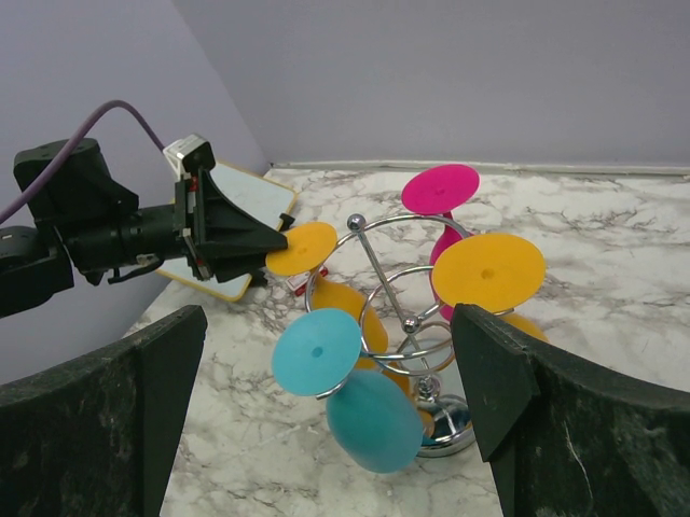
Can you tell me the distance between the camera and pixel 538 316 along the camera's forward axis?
0.542 meters

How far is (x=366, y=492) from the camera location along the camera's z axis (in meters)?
0.471

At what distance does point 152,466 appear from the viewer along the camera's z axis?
10.7 cm

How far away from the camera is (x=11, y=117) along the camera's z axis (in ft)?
2.192

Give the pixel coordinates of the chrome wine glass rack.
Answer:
(383,284)

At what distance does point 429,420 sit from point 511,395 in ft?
1.358

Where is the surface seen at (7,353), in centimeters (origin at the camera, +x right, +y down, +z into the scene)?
(-57.3, 15.7, 70.6)

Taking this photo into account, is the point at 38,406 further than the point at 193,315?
No

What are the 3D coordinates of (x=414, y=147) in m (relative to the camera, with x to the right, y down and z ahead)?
(0.136, -0.229, 0.857)

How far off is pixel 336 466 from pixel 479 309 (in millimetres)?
437

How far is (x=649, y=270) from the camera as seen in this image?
529 millimetres

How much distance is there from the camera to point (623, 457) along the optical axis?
6.1 cm

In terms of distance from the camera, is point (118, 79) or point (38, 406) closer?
point (38, 406)

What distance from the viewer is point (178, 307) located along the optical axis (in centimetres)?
82.0

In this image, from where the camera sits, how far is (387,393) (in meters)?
0.374

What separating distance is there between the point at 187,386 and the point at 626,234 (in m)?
0.628

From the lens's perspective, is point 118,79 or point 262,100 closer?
point 118,79

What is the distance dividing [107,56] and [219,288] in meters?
0.478
